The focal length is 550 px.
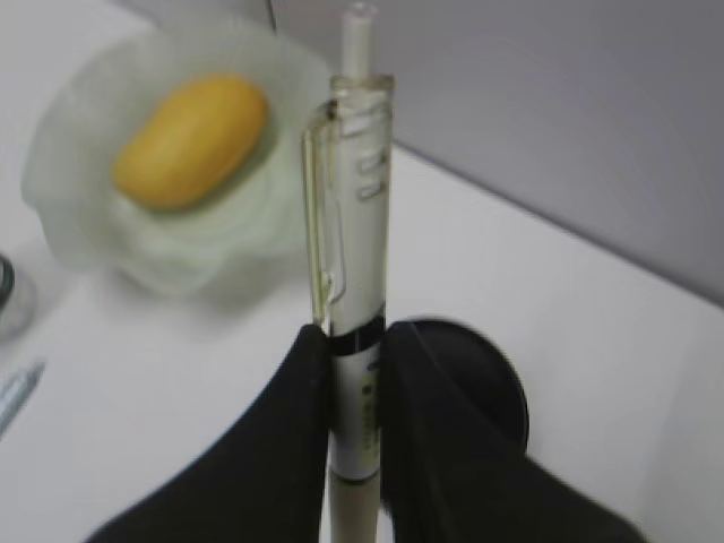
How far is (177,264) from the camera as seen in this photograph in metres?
0.38

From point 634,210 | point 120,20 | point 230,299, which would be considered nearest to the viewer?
point 634,210

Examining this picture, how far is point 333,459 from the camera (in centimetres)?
11.7

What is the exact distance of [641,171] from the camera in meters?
0.32

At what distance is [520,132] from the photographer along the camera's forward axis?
351 mm

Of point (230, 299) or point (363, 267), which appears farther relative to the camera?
point (230, 299)

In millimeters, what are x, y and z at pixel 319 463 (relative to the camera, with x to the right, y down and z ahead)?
(-7, 34, 90)

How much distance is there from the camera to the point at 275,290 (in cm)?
37.6

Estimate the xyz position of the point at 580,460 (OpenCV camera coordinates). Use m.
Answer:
(0.123, 0.120, 0.318)

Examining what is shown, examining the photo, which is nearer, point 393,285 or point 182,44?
point 393,285

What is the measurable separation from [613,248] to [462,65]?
16.1 centimetres

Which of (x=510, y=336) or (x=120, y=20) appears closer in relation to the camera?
(x=510, y=336)

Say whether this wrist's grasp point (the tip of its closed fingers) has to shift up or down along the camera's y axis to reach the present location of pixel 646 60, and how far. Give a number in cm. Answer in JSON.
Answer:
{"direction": "up", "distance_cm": 11.7}

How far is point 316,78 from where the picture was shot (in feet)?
1.37

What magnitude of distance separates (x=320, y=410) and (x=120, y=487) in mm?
291

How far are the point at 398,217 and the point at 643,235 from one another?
0.522 ft

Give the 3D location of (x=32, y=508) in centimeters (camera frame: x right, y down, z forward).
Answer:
(-19.1, 14.9, 32.2)

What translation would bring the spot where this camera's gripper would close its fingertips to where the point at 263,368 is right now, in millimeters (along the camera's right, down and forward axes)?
(-63, 49, 231)

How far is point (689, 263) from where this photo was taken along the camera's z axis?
0.35 m

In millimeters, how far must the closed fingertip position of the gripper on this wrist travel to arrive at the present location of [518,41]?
244

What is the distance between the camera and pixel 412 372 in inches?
3.74

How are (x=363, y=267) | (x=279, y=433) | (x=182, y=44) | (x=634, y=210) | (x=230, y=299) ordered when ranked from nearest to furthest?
(x=279, y=433) < (x=363, y=267) < (x=634, y=210) < (x=230, y=299) < (x=182, y=44)

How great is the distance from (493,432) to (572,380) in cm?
28.7

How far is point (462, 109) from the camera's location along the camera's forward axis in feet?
1.20

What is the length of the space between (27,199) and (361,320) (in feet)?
1.15

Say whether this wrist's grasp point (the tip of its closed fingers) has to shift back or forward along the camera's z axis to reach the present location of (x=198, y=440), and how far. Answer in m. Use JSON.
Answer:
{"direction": "forward", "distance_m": 0.213}

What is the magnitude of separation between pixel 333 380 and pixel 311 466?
0.03m
